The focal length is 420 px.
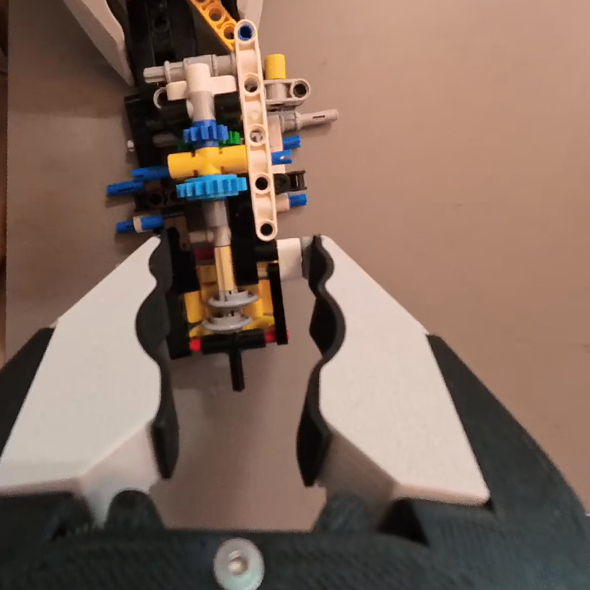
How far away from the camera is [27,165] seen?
6.50 inches

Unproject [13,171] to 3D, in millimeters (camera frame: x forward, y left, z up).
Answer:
(164, 124, 54)

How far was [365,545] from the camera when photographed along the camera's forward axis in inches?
2.16

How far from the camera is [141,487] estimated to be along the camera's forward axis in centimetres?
7.1

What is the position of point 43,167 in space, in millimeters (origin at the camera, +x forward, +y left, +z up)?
(166, 111, 56)

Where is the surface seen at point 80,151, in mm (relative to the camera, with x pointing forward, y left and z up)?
(168, 94, 63)

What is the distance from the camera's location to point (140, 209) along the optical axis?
168mm

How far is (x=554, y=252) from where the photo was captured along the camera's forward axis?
20.4cm

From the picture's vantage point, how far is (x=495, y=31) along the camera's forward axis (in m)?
0.182

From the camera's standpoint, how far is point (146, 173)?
6.14 inches

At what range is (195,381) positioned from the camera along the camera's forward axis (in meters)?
0.195

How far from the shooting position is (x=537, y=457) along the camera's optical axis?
74mm
